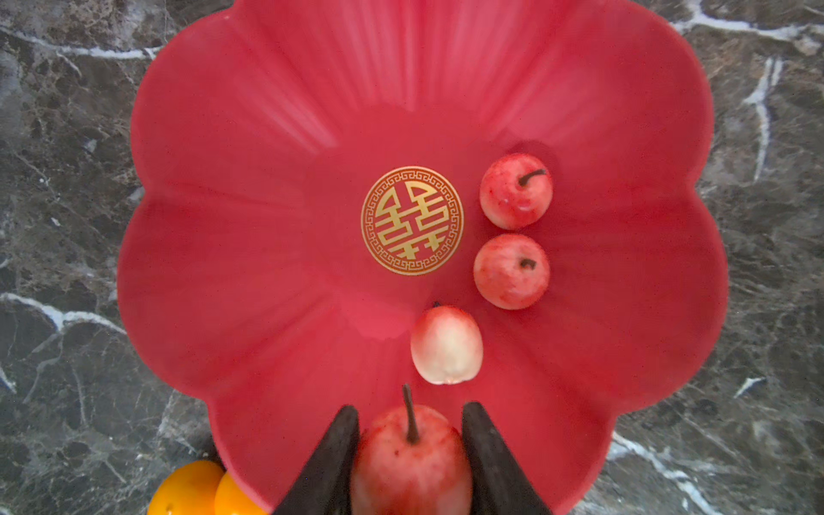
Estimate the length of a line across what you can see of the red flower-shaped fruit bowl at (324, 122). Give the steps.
Physical span ≈ 24.3 cm
Opposite edges: (121, 256), (724, 256)
Apparent span = 724 - 121 = 603 px
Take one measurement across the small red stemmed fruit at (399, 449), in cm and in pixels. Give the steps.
Physical span ≈ 3.0 cm
Opposite edges: (358, 449), (464, 449)
Apparent span = 464 - 358 = 106 px
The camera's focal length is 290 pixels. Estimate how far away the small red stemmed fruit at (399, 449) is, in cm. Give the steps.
Distance = focal length · physical span / apparent span = 290 · 3.0 / 106 = 8.2 cm
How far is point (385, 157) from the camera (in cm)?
17.2
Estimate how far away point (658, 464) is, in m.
0.153
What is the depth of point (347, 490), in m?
0.079
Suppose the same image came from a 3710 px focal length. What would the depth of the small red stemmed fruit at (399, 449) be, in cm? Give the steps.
Distance = focal length · physical span / apparent span = 3710 · 3.0 / 106 = 105.0 cm
